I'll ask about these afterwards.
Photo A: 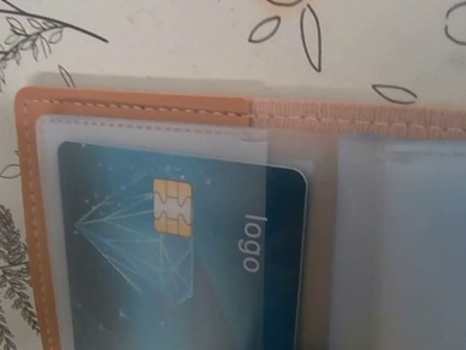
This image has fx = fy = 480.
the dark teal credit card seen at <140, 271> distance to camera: 10.3 centimeters
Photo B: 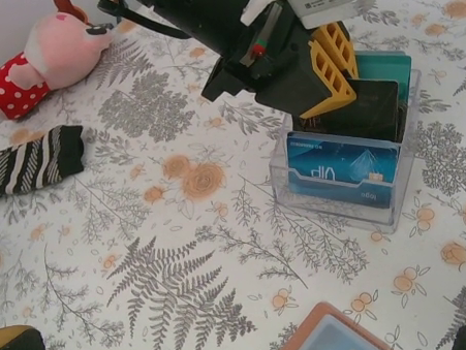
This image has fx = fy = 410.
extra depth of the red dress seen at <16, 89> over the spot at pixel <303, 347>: 27.8 centimeters
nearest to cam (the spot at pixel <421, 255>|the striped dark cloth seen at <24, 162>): the spot at pixel <421, 255>
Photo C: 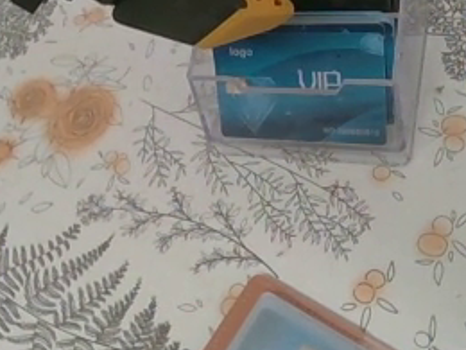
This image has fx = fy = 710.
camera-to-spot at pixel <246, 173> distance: 36.4 centimeters
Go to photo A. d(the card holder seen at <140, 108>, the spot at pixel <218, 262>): 3.6 centimeters
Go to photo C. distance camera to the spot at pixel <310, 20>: 32.3 centimeters
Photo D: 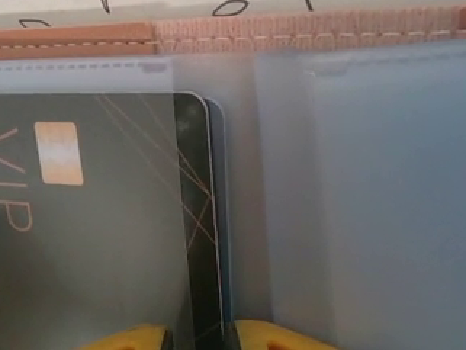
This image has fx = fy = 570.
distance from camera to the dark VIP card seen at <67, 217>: 9.6 centimeters
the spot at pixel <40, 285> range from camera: 10.3 centimeters
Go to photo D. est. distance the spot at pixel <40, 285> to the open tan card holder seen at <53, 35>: 4.5 centimeters
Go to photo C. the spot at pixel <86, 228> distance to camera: 38.1 centimeters
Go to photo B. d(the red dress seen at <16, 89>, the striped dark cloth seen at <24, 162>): 11.0 centimeters
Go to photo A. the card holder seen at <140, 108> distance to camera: 10.1 centimeters
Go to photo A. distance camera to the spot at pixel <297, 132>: 8.3 centimeters
